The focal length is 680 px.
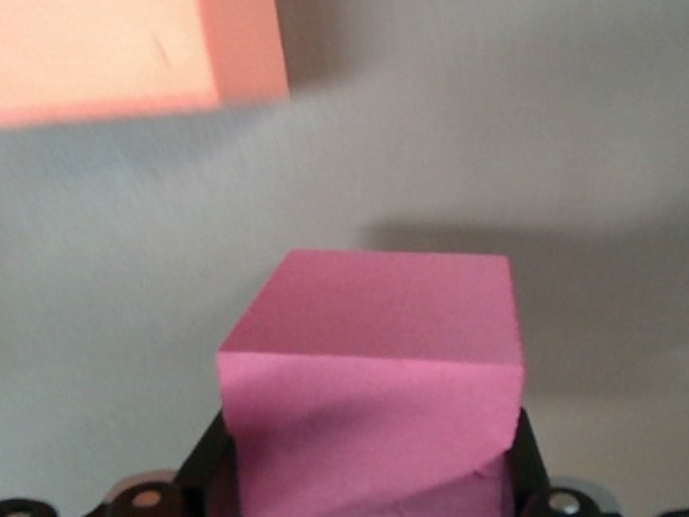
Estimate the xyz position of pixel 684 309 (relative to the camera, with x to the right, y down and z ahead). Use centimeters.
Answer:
(10.7, 1.6, 20.6)

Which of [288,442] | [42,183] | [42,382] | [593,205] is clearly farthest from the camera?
[42,382]

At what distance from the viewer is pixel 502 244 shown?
21.2 cm

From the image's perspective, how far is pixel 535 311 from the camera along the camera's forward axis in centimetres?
21.6

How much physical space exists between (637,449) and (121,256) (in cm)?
18.5

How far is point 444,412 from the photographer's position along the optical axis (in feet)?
0.440

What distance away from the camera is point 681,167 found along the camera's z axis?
19.5cm

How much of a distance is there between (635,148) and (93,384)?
0.662 feet

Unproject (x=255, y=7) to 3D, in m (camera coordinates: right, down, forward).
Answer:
(-0.025, -0.070, 0.188)

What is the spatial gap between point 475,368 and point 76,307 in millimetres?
168

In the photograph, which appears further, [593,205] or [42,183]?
[42,183]

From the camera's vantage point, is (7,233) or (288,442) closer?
(288,442)

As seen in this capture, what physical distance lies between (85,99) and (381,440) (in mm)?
103

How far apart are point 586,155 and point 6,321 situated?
208mm

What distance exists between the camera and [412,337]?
0.139 meters

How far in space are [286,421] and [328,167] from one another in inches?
3.85

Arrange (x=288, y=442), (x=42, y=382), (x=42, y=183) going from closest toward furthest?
(x=288, y=442)
(x=42, y=183)
(x=42, y=382)

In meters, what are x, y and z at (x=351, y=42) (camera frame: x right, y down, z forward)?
(0.002, -0.066, 0.204)

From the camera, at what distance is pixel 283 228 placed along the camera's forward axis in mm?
225

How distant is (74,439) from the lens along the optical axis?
0.264 metres

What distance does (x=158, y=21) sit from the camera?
6.08 inches

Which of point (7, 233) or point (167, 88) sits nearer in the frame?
point (167, 88)

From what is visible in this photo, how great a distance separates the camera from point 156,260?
9.35 inches
